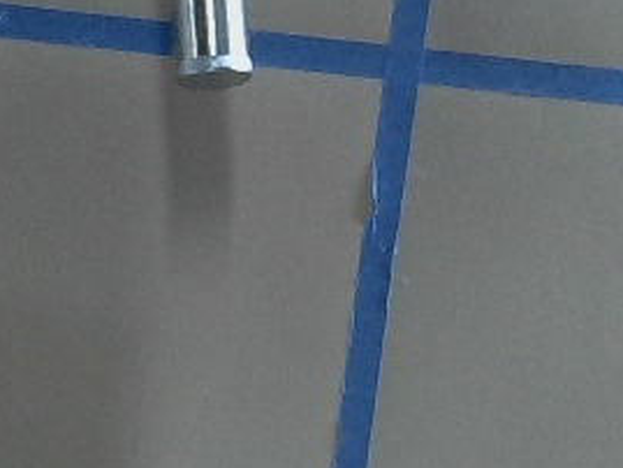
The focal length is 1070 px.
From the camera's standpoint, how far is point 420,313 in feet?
1.034

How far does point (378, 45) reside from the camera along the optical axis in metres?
0.313

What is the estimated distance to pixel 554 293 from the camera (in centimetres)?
31.8

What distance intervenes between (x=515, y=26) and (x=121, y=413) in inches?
6.23

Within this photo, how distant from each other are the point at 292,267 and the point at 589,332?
8.6cm

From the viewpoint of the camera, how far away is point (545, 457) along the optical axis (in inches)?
12.53

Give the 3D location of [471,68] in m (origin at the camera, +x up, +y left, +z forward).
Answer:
(0.047, -0.045, 0.315)

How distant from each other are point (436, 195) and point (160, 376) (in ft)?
0.312

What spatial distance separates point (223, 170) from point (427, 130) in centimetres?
5.9

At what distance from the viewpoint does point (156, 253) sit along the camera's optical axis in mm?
309

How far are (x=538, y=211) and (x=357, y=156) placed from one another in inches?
2.11

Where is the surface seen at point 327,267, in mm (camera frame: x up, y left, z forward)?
(-10, -4, 313)

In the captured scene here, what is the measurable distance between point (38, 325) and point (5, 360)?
0.014m

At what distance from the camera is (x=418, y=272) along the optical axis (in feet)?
1.033

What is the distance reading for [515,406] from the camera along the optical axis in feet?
1.041

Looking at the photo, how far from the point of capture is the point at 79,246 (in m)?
0.308

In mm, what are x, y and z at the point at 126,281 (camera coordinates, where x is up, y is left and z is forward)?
(-14, 54, 309)

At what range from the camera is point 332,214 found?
313mm
